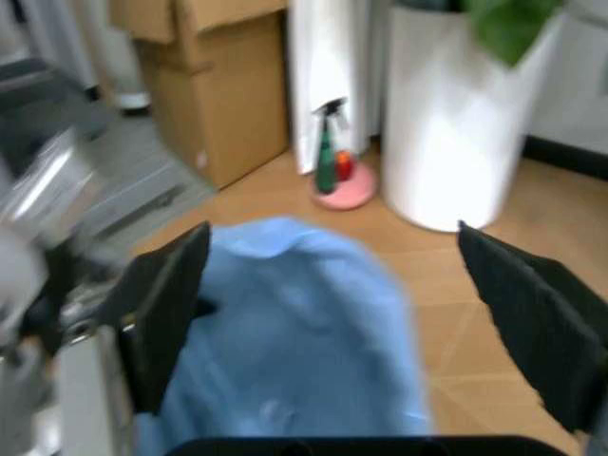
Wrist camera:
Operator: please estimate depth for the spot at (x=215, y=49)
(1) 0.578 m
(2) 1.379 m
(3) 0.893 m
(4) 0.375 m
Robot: (3) 0.893 m
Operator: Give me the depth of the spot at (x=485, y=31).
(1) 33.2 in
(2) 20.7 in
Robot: (2) 20.7 in
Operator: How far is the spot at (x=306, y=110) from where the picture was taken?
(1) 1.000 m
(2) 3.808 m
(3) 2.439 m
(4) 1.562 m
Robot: (1) 1.000 m
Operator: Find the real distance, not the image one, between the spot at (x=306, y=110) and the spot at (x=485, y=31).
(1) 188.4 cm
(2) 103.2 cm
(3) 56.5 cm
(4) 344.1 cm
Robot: (3) 56.5 cm
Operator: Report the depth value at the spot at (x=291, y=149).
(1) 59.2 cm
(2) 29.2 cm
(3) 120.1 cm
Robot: (3) 120.1 cm
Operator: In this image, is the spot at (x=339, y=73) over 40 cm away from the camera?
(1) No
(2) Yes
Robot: (2) Yes
